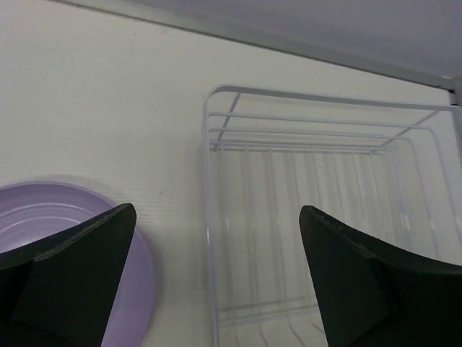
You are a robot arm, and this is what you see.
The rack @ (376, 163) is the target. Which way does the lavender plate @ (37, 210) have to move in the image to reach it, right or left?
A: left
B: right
B

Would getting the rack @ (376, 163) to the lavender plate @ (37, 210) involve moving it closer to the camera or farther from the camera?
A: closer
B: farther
A

